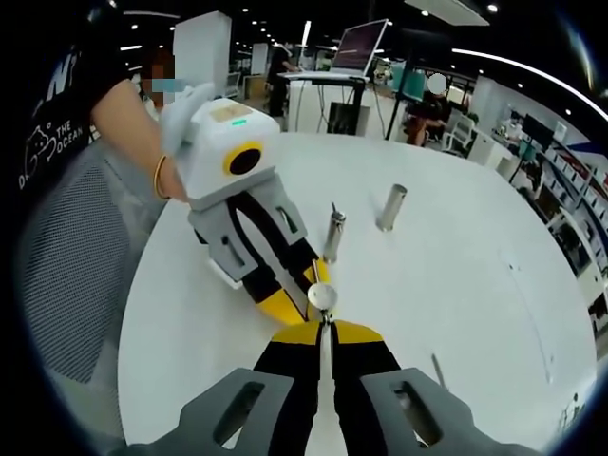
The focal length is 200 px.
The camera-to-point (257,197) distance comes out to 15.7 cm.
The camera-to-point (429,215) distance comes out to 30.5 cm.
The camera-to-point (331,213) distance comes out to 27.8 cm.
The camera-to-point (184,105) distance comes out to 8.0 cm.
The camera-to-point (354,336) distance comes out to 9.2 cm.
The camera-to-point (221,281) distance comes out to 18.7 cm.
